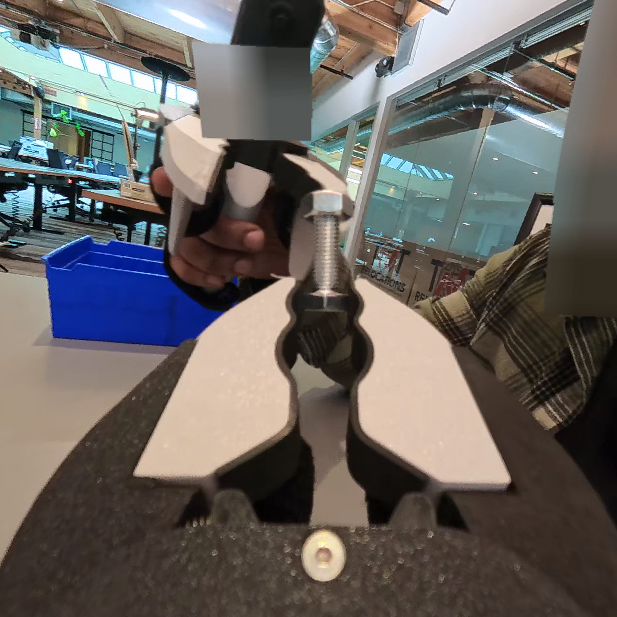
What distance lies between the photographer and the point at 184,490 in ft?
0.203

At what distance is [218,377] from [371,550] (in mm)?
49

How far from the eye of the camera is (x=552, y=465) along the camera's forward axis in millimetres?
64

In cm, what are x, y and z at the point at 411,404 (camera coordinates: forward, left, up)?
(7.6, -2.3, -2.1)

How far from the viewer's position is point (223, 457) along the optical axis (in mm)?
67

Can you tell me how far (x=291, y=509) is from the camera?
27.1cm

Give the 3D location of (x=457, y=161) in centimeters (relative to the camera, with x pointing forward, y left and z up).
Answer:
(368.0, -158.0, 152.6)

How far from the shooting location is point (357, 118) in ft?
15.894

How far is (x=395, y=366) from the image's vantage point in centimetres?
8.6

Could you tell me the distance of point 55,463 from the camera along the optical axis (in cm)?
27.9

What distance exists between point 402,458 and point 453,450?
1.0 cm

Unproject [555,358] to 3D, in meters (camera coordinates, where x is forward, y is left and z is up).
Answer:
(0.309, -0.224, -0.046)

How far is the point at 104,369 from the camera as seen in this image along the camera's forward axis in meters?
0.423

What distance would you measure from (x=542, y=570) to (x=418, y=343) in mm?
52

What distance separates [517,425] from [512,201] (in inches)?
155.89

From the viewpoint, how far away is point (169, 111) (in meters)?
0.180

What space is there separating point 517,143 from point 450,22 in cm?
124.2
